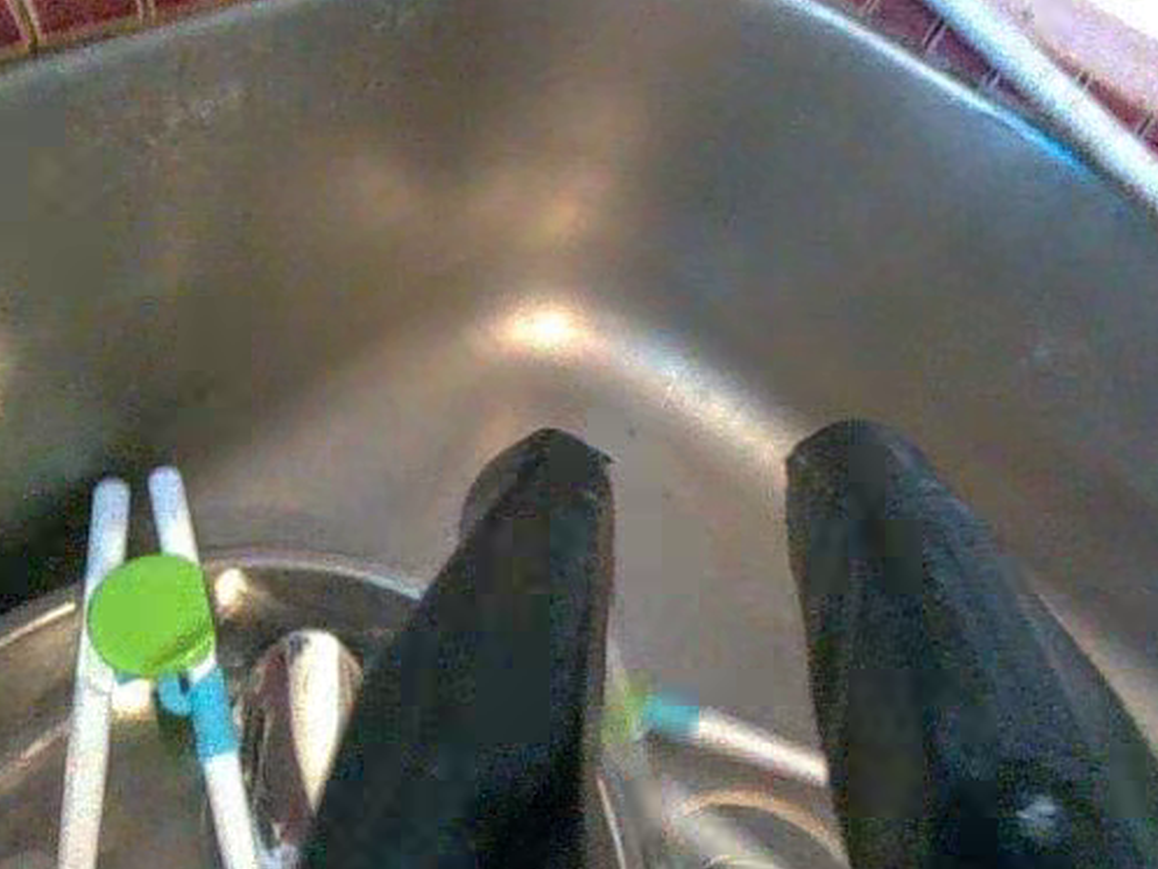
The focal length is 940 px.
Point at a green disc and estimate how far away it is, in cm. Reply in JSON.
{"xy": [150, 623], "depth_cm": 19.6}
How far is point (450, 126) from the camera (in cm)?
23.0
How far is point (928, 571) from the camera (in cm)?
6.9
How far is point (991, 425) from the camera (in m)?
0.268
